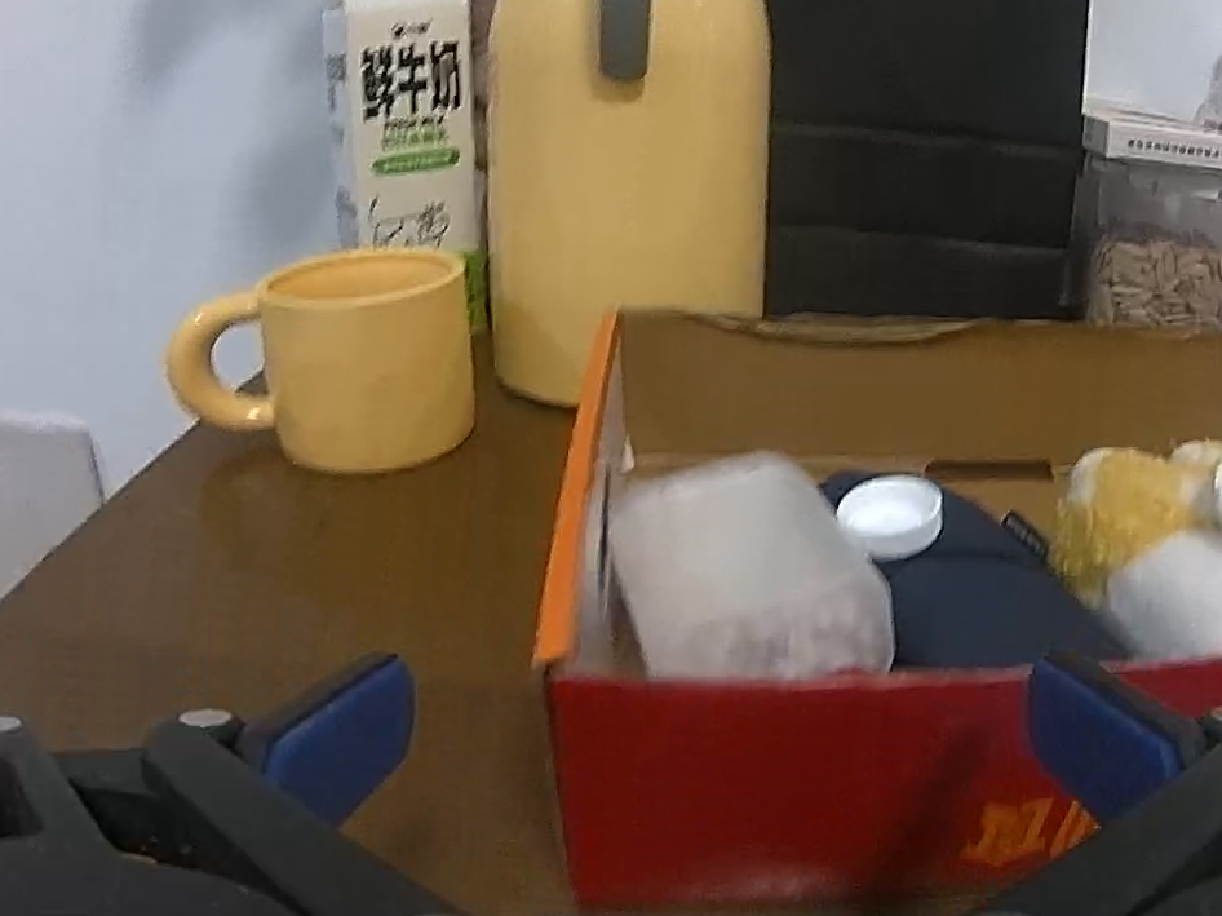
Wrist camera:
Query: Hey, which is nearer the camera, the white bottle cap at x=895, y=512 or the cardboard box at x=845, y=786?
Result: cardboard box
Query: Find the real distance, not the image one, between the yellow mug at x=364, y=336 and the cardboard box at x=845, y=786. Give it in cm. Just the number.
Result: 27.6
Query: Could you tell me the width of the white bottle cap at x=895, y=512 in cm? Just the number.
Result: 3.0
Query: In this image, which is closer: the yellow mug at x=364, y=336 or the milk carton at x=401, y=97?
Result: yellow mug
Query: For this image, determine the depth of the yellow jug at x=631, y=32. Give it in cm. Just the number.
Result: 37.1
